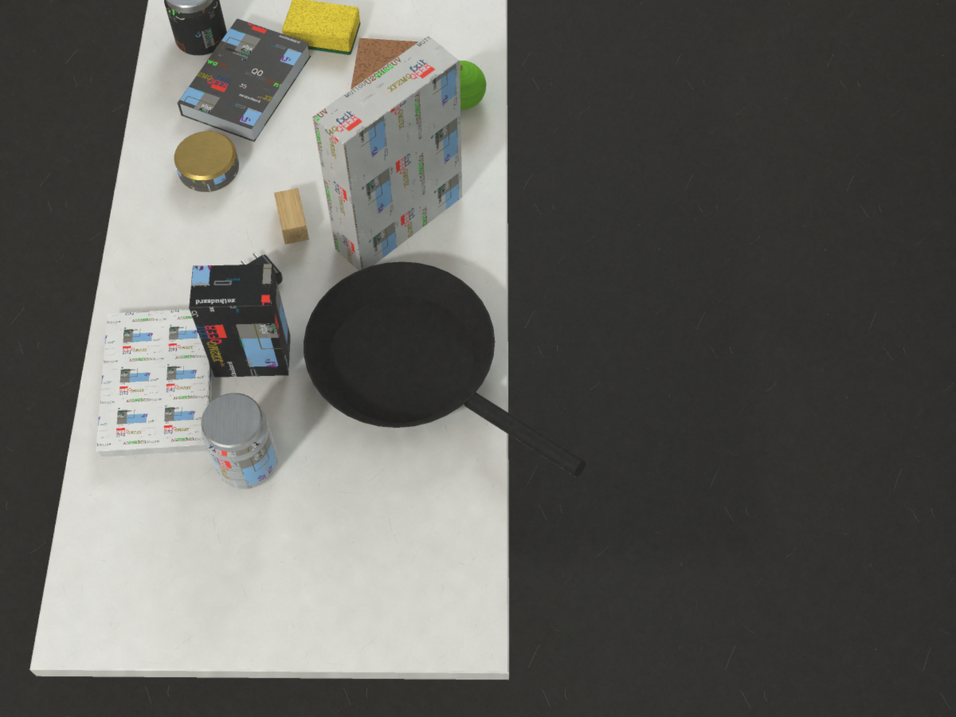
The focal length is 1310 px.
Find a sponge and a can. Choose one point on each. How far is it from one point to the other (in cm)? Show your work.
Sponge: pixel (323, 25), depth ≈ 191.7 cm
Can: pixel (206, 161), depth ≈ 179.6 cm
Difference across the image ≈ 26.0 cm
Depth difference = 191.7 − 179.6 = 12.1 cm
Straight-line distance = √(difference across the image² + depth difference²) = √(26.0² + 12.1²) = 28.7 cm
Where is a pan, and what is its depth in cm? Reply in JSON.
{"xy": [410, 352], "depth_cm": 168.4}
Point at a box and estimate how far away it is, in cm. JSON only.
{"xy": [240, 319], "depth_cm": 154.9}
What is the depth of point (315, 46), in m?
1.93
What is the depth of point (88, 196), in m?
2.56
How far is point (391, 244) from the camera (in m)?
1.75
